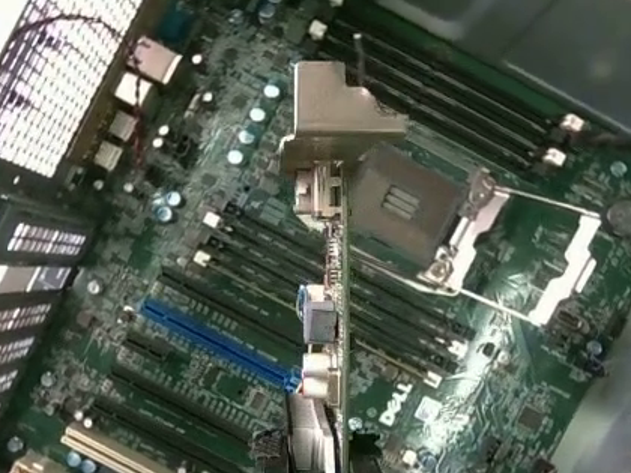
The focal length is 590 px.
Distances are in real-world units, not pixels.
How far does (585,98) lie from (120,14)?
0.24 meters

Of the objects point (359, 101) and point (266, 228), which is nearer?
point (359, 101)

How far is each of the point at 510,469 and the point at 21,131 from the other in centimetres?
30.4

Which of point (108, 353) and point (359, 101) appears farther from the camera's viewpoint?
point (108, 353)

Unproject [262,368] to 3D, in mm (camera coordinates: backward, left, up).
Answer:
(-321, 29, -73)

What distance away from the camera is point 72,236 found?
29.5 cm

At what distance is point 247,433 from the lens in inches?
12.67

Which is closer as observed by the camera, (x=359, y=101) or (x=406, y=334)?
(x=359, y=101)

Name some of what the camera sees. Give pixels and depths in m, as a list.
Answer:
- CPU socket [421,215]: 0.333 m
- silver bracket [335,117]: 0.128 m
- motherboard [525,410]: 0.331 m

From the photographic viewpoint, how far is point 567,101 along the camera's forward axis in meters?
0.34

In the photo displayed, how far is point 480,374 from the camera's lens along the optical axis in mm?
332

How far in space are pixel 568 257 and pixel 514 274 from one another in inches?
1.88

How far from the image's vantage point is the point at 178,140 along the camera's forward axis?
33.1 centimetres

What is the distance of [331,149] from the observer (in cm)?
13.7

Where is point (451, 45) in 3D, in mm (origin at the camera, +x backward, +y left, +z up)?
(-342, -75, 106)

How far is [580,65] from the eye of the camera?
0.30 metres

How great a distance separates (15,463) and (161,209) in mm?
156

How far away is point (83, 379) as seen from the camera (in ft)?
1.05
